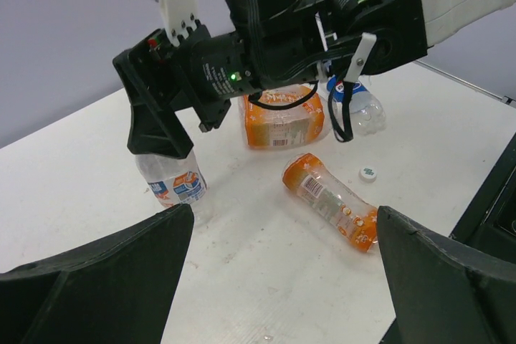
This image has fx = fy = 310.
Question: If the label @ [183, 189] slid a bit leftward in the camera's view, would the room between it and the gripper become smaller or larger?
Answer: Larger.

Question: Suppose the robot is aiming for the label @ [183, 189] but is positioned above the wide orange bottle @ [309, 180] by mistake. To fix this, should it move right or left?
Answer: Left.

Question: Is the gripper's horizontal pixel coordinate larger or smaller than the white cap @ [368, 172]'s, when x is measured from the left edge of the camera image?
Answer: Smaller.

